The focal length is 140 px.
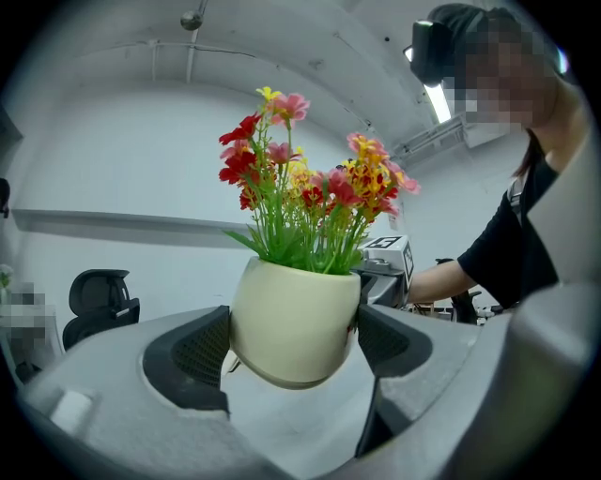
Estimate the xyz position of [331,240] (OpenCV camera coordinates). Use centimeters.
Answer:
(2.2, 0.2, 8.5)

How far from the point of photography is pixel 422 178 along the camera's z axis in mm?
2271

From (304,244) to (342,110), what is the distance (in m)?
2.28

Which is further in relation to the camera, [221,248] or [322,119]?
[322,119]

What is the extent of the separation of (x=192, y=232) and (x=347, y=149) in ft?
7.73

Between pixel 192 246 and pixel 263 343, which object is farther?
pixel 192 246

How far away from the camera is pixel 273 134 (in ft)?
4.15

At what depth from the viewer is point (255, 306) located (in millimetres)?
67

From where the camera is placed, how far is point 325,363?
63 millimetres

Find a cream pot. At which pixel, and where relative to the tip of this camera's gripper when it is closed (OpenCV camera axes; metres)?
(294, 319), offset (-0.009, -0.015, -0.049)

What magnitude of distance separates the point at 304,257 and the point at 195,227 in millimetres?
1110

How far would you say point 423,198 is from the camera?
228.3 centimetres

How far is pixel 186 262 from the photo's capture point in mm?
832

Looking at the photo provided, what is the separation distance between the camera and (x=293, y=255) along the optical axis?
0.284 feet

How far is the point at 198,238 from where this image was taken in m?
0.91

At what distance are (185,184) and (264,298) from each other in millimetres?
1106

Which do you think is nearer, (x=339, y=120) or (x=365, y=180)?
(x=365, y=180)

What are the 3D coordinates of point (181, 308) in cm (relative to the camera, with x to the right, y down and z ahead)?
(-77.3, 48.8, 74.3)
